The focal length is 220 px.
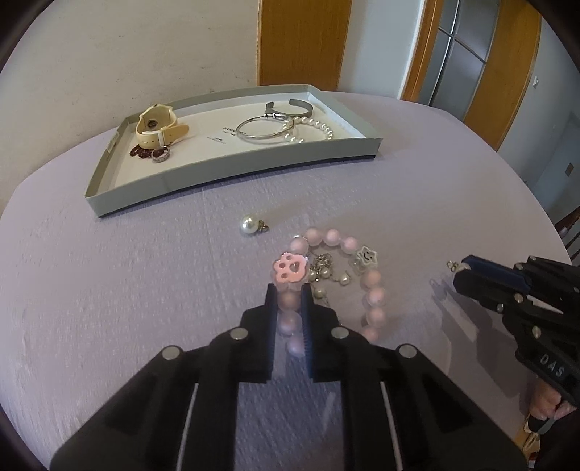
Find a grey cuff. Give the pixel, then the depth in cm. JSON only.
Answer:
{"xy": [290, 107], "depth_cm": 29.2}

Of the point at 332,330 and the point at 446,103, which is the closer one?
the point at 332,330

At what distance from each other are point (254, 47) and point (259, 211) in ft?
1.066

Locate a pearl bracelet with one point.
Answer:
[315,129]

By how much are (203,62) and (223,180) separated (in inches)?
10.68

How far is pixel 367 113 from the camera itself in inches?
12.39

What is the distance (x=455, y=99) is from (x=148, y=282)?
1448 millimetres

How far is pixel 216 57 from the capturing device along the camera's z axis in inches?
10.63

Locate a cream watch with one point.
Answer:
(160, 127)

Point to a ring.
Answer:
(161, 155)

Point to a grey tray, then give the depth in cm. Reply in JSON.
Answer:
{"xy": [225, 170], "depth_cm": 17.5}

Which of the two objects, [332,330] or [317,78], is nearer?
[332,330]

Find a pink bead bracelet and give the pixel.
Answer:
(373,290)

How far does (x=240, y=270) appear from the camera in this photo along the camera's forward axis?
13.9 cm

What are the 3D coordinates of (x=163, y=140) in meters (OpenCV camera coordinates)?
(-0.139, -0.107, 0.203)

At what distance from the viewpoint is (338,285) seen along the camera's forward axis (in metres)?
0.137

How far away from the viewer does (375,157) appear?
231 mm

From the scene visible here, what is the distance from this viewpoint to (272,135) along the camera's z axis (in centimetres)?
21.6

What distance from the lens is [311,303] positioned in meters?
0.101

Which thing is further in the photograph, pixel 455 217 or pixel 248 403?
pixel 455 217

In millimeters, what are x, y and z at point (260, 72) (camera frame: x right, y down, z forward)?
(-49, -288, 310)

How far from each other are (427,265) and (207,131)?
0.894ft

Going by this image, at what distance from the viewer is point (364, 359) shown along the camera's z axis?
0.064 metres
